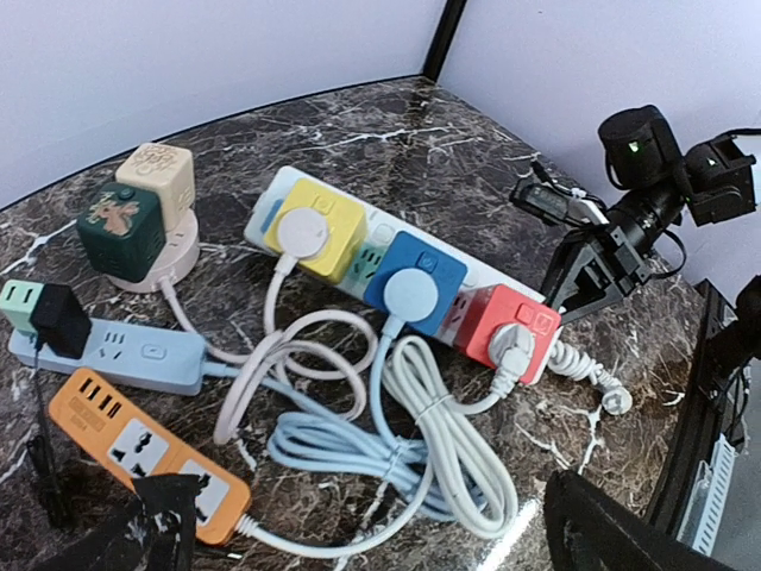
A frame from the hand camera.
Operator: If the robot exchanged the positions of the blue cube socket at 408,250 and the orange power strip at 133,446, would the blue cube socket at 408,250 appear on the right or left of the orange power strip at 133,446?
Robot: left
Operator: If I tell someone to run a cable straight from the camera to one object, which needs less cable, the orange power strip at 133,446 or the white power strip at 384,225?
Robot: the orange power strip
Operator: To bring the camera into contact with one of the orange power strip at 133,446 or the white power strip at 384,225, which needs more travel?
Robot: the white power strip
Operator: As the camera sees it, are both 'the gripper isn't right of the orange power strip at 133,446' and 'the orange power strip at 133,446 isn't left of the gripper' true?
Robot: no
